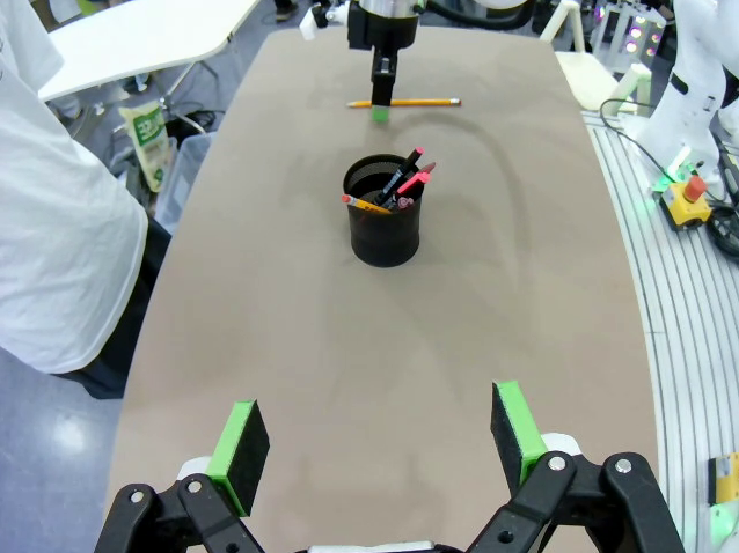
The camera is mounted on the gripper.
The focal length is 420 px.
How far away does the spot at pixel column 367, row 176 sit from the point where this was shot? -> Roughly 44.8 cm
Under 50 cm from the camera, the holder @ column 383, row 220? -> Yes
Please report the distance between the lens and the spot at pixel column 13, row 299. -> Roughly 41.8 cm
Tell me how far into the scene the pinkish-red pen @ column 416, row 179 sits, measured from the camera. -> Roughly 39.7 cm
I'd like the distance from the camera to the pencil @ column 422, row 102. -> Roughly 62.8 cm
Depth-wise, which is further back, the spot at pixel column 617, row 383 or the spot at pixel column 169, row 502? -> The spot at pixel column 617, row 383
